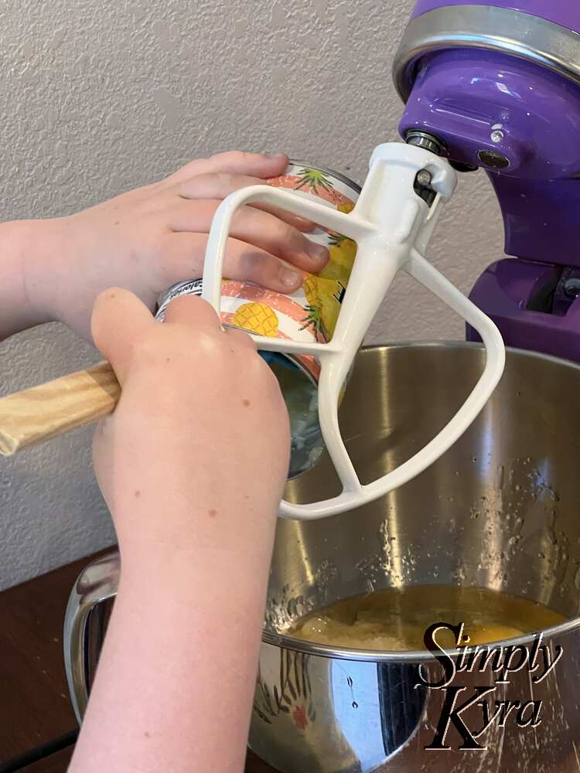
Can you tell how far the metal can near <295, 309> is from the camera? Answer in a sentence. The camera depth at the metal can near <295, 309> is 50.1 cm.
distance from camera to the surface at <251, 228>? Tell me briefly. The depth of the surface at <251, 228> is 53.4 cm.
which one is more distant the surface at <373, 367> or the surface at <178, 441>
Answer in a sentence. Of the surface at <373, 367> and the surface at <178, 441>, the camera is farther from the surface at <373, 367>.
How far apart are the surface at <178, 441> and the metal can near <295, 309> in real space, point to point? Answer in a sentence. The real-world distance between the surface at <178, 441> and the metal can near <295, 309> is approximately 9.5 cm.
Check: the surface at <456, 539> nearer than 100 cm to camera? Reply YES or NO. YES
